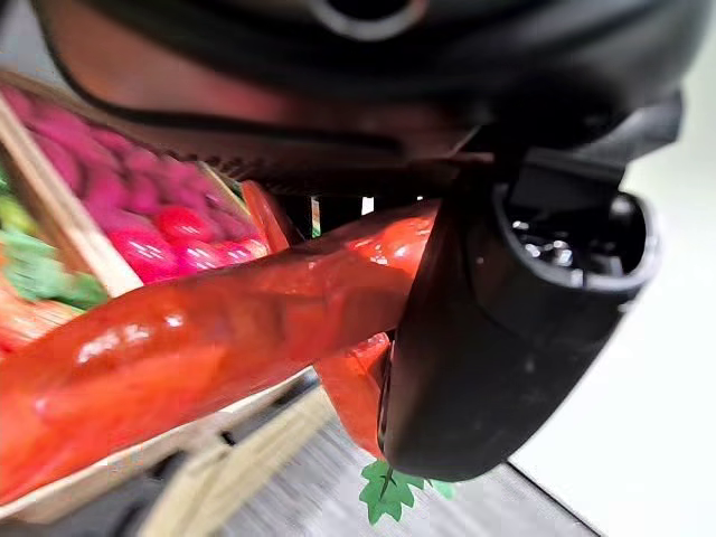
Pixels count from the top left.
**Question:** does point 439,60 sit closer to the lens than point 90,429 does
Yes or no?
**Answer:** yes

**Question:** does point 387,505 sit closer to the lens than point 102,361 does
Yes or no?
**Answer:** no

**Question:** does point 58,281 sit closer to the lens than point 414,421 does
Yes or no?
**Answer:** no

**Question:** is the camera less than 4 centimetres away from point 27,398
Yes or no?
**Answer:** no

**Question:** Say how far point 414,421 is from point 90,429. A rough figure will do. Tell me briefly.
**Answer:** The estimated distance from point 90,429 to point 414,421 is 7 centimetres.

